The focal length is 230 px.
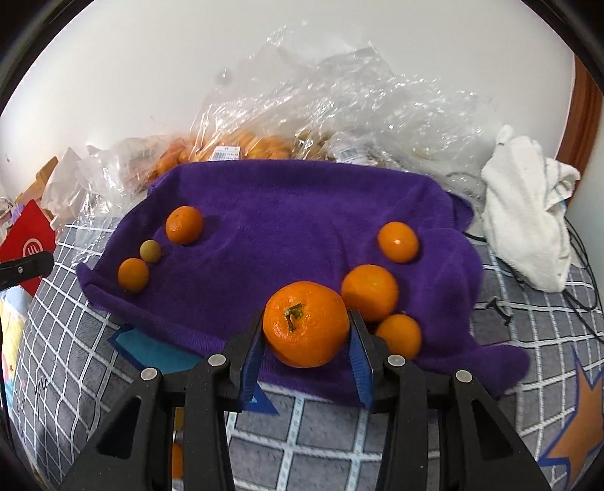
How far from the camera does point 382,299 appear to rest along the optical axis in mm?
143

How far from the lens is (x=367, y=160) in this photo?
253 millimetres

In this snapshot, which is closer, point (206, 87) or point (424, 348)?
point (424, 348)

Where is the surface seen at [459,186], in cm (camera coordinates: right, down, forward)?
(20.0, -9.3, 24.7)

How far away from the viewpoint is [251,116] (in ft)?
0.978

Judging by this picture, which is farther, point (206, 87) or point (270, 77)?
point (206, 87)

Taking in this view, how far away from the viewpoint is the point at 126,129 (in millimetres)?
367

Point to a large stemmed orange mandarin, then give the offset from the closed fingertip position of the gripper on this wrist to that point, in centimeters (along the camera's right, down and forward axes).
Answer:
(306, 324), offset (-0.1, -0.8, -3.3)

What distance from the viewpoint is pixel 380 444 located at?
107 mm

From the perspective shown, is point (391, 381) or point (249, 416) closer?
point (391, 381)

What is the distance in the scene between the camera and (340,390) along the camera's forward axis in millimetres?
114

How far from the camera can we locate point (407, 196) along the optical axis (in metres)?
0.214

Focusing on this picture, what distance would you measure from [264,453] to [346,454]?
0.171 ft

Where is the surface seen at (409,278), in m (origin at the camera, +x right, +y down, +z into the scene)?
(0.083, 0.018, 0.177)

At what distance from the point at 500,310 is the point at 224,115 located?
0.426 m

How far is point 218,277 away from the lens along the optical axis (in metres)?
0.192

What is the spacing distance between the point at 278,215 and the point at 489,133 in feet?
1.078

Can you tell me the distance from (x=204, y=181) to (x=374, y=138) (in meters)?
0.219
